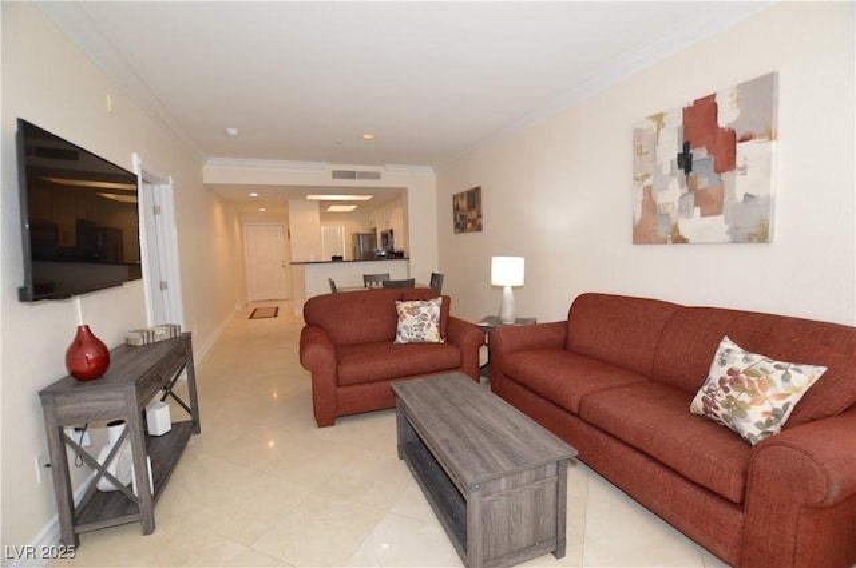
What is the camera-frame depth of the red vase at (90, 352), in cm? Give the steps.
Edge pixels: (86, 324), (86, 381)
Actual span across the line of sight ≈ 25.4 cm
Apparent span = 381 - 324 = 57 px
Focal length ≈ 410 px
Depth = focal length × actual span / apparent span = 410 × 25.4 / 57 = 182.7 cm
